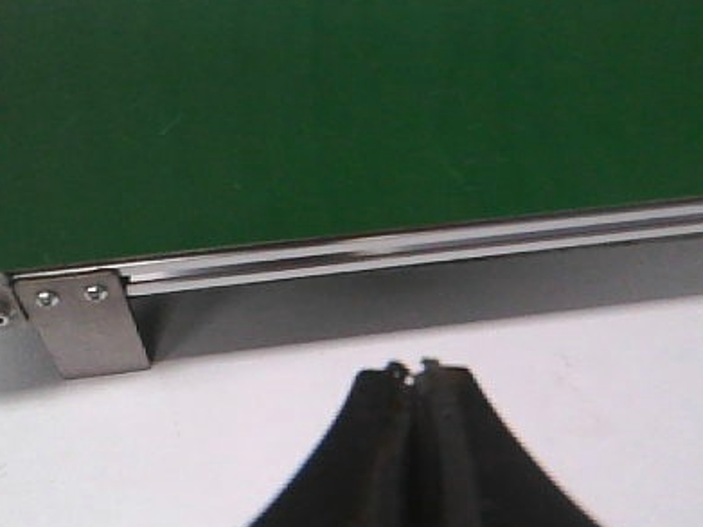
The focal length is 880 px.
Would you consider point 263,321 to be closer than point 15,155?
No

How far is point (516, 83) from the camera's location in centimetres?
35.7

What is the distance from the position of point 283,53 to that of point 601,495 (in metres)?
0.217

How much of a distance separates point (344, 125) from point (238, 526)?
0.155 meters

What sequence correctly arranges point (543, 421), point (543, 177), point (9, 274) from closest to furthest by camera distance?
point (9, 274)
point (543, 177)
point (543, 421)

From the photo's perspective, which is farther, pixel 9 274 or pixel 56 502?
pixel 56 502

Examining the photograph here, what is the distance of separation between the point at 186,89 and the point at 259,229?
7.7 cm

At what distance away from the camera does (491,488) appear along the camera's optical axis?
0.081 metres

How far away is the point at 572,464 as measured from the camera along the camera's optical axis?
0.344 m

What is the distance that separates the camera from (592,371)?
14.43 inches

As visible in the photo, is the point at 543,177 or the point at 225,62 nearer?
the point at 543,177

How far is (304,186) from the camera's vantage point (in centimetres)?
32.7

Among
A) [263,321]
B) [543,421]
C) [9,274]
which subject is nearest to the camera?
[9,274]

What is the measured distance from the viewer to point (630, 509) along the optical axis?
0.334 m

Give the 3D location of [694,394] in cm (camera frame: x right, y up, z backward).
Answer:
(14.1, -5.4, -36.0)

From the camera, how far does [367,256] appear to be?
0.321 m

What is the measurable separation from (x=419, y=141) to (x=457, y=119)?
0.019m

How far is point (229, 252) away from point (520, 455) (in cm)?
23.3

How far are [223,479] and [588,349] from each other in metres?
0.158

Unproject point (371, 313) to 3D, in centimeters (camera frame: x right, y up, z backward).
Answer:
(0.9, -2.2, -38.2)

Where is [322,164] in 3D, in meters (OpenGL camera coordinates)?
(-0.011, 0.037, -0.333)

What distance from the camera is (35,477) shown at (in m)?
0.341

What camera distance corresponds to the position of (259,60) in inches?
14.38
